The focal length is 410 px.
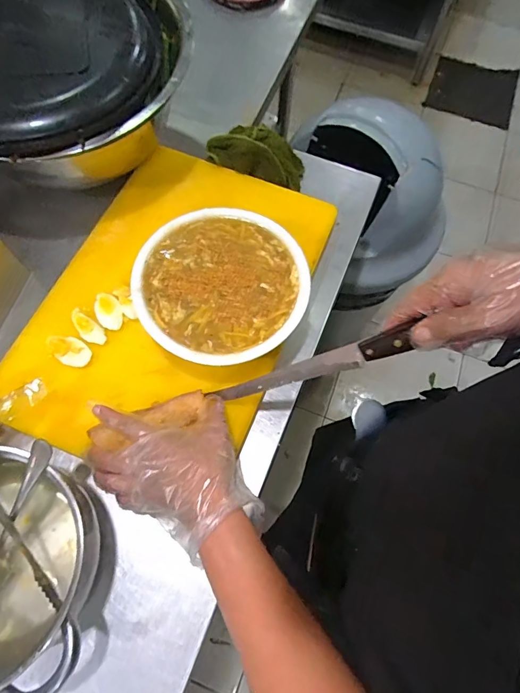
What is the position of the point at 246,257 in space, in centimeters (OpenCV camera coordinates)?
(-1.6, -10.8, 50.1)

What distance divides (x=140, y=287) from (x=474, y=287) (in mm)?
345

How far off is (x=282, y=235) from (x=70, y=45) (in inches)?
12.97

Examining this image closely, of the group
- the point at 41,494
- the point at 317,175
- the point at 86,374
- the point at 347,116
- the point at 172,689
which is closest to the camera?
the point at 172,689

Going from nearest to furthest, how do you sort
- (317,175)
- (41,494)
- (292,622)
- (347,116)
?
1. (292,622)
2. (41,494)
3. (317,175)
4. (347,116)

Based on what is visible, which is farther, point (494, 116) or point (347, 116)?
point (494, 116)

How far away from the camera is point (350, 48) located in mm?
2033

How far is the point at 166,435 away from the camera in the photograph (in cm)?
42.1

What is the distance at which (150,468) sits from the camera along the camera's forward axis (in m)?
0.380

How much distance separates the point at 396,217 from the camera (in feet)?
2.779

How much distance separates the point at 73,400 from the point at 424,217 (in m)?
0.738

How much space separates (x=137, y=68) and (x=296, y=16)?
59.9 cm

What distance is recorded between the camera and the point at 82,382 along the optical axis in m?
0.493

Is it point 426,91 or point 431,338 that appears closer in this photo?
point 431,338

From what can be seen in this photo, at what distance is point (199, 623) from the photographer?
0.424 m

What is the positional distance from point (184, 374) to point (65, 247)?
0.279 meters

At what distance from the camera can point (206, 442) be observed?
403 mm

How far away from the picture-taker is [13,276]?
571 millimetres

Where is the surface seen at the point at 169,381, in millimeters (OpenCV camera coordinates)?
(-110, 42, 501)

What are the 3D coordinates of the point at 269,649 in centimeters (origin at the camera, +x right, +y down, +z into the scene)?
(0.7, 21.6, 29.5)

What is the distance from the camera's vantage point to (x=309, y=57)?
2048mm

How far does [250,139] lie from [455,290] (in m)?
0.432

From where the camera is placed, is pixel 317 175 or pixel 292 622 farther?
pixel 317 175
